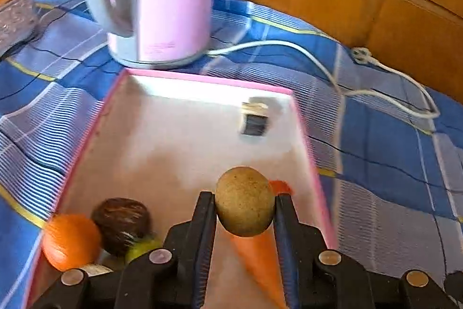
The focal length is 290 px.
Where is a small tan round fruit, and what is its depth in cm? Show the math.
Location: (244, 195)
Opposite edges: (244, 166), (244, 236)
Apparent span = 236 - 166 = 70 px
Actual span ≈ 2.8 cm
Depth = focal length × actual span / apparent span = 290 × 2.8 / 70 = 11.6 cm
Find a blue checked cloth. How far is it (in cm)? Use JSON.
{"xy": [1, 134], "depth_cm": 21.5}
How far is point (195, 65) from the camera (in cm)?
36.7
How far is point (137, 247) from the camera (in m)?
0.15
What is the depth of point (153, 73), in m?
0.30
